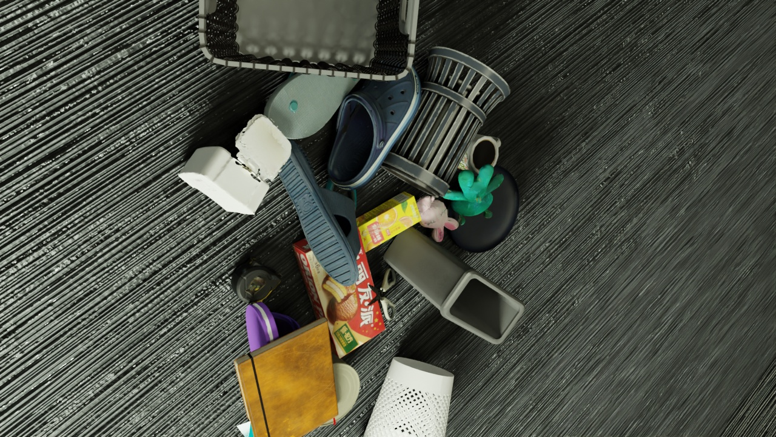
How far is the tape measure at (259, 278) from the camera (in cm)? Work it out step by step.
Opposite edges: (269, 267), (239, 299)
Physical size across the line of sight ~ 7.4 cm
Apparent size = sqrt((269 - 239)**2 + (299 - 267)**2) = 44 px
Focal length ~ 560 px
Distance from the camera = focal length * physical size / apparent size = 560 * 7.4 / 44 = 94.2 cm
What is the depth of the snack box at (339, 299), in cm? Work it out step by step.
Opposite edges: (303, 239), (341, 357)
Physical size across the line of sight ~ 23.3 cm
Apparent size = sqrt((341 - 303)**2 + (357 - 239)**2) = 124 px
Distance from the camera = focal length * physical size / apparent size = 560 * 23.3 / 124 = 105.2 cm
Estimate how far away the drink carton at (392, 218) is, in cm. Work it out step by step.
Opposite edges: (360, 235), (416, 203)
Physical size across the line of sight ~ 12.4 cm
Apparent size = sqrt((416 - 360)**2 + (235 - 203)**2) = 64 px
Distance from the camera = focal length * physical size / apparent size = 560 * 12.4 / 64 = 108.5 cm
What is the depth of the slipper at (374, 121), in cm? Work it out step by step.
Opposite edges: (414, 67), (334, 184)
Physical size across the line of sight ~ 23.8 cm
Apparent size = sqrt((414 - 334)**2 + (184 - 67)**2) = 142 px
Distance from the camera = focal length * physical size / apparent size = 560 * 23.8 / 142 = 93.9 cm
